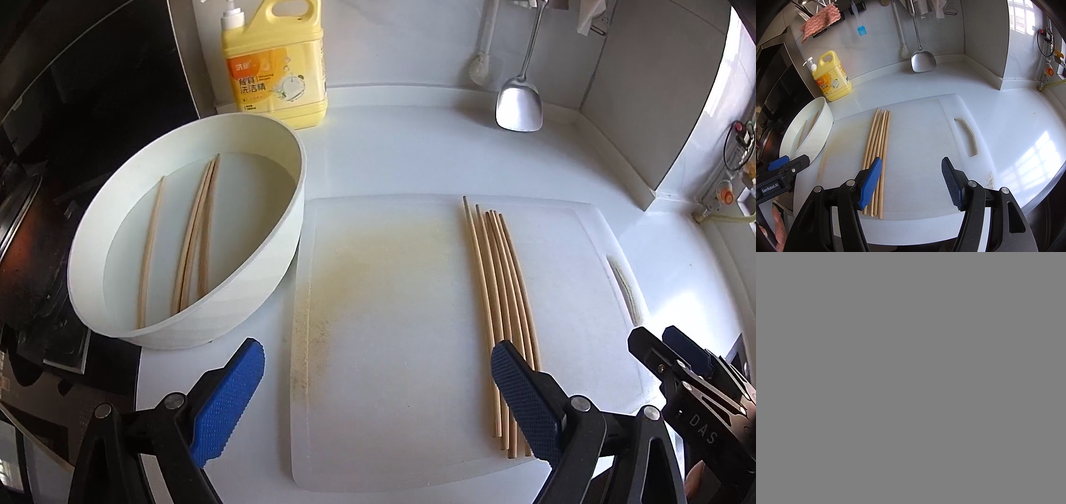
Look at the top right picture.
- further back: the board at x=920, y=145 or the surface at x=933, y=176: the board at x=920, y=145
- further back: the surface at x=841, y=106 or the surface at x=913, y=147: the surface at x=841, y=106
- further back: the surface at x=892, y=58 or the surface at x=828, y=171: the surface at x=892, y=58
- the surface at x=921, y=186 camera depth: 17.9 cm
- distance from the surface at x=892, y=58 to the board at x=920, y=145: 42.0 cm
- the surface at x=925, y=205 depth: 16.0 cm
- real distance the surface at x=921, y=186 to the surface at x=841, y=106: 41.4 cm
